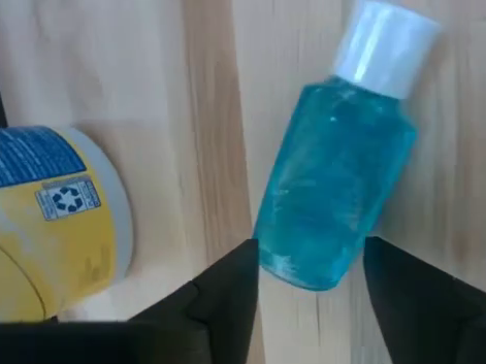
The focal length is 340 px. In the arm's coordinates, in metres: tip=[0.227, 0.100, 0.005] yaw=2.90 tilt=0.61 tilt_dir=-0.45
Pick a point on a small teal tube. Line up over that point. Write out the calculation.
Small teal tube: at (334, 177)
Where the gripper would land: (315, 246)
Offset right in the picture ≈ 0.008 m
Offset up in the picture ≈ 0.025 m
Picture right, in the arm's axes = (cos(yaw), sin(yaw)) = (cos(2.90), sin(2.90)) = (-0.971, 0.239)
Picture up, in the arm's axes = (-sin(yaw), cos(yaw)) = (-0.239, -0.971)
Move = offset right × picture right + offset up × picture up = 0.008 × (-0.971, 0.239) + 0.025 × (-0.239, -0.971) = (-0.014, -0.022) m
New position = tip + move = (0.227, 0.100) + (-0.014, -0.022) = (0.213, 0.078) m
Distance to move = √((-0.014)² + (-0.022)²) = 0.026 m
Already lined up (within 0.02 m)? 0.026 ≥ 0.02, so no
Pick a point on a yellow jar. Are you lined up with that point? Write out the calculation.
Yellow jar: at (24, 223)
Where the gripper would land: (315, 246)
Offset right in the picture ≈ -0.123 m
Offset up in the picture ≈ -0.003 m
Picture right, in the arm's axes = (cos(yaw), sin(yaw)) = (cos(2.90), sin(2.90)) = (-0.971, 0.239)
Picture up, in the arm's axes = (-sin(yaw), cos(yaw)) = (-0.239, -0.971)
Move = offset right × picture right + offset up × picture up = -0.123 × (-0.971, 0.239) + (-0.003) × (-0.239, -0.971) = (0.120, -0.026) m
New position = tip + move = (0.227, 0.100) + (0.120, -0.026) = (0.347, 0.074) m
Distance to move = √(0.120² + (-0.026)²) = 0.123 m
Lined up (within 0.02 m)? 0.123 ≥ 0.02, so no
